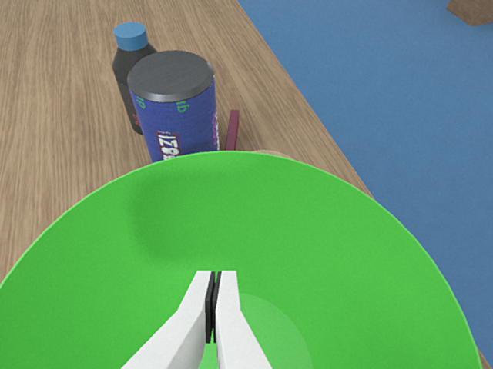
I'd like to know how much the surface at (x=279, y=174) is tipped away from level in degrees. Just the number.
83

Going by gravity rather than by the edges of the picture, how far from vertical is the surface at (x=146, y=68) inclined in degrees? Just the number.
90

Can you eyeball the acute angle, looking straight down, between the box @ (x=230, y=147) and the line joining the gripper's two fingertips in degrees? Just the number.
86

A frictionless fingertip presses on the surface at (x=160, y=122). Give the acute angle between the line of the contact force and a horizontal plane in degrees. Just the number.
0

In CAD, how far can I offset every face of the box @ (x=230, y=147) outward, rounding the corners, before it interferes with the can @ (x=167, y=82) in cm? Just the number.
0.7

